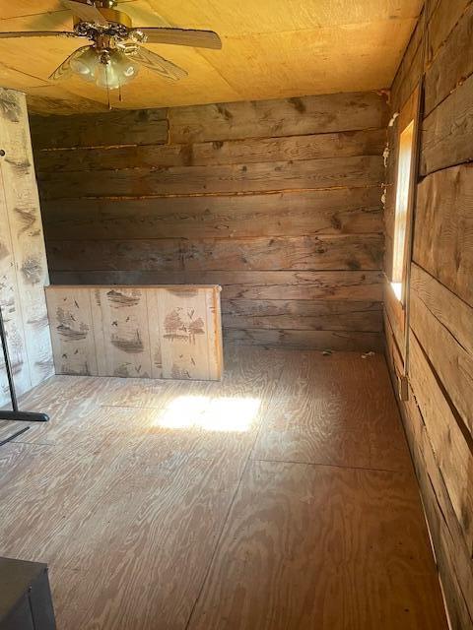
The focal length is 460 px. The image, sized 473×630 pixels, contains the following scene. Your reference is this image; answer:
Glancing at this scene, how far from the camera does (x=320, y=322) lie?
4.15m

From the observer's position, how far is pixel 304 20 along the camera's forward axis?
2.15 metres

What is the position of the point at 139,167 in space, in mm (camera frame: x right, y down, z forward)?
(-890, -1351, 4203)

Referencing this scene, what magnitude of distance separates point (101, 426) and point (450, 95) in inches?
97.3

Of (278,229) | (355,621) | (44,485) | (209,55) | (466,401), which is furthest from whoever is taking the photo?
(278,229)

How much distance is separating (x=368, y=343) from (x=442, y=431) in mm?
2620

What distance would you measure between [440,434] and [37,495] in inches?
70.4

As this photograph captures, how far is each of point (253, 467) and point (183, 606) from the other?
2.82 feet

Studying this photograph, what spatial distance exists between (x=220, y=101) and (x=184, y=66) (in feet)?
3.41

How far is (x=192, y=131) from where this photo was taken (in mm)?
4031

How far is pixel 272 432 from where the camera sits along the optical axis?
2676 millimetres

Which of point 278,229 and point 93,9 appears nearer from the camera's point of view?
point 93,9

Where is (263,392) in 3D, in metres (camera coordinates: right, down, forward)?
(0.19, 0.55, 3.28)

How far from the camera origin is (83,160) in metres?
4.29

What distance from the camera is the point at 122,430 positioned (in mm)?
2766

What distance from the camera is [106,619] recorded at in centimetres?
149

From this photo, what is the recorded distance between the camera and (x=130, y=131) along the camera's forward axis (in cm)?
415

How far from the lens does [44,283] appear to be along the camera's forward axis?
366 centimetres

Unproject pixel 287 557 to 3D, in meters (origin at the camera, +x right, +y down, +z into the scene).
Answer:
(0.19, 0.92, 1.73)

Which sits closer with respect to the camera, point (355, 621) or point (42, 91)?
point (355, 621)

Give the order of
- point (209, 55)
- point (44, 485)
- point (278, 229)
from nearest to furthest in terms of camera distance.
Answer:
point (44, 485)
point (209, 55)
point (278, 229)

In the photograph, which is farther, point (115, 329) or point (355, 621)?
point (115, 329)

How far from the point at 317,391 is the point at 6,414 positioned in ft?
6.82
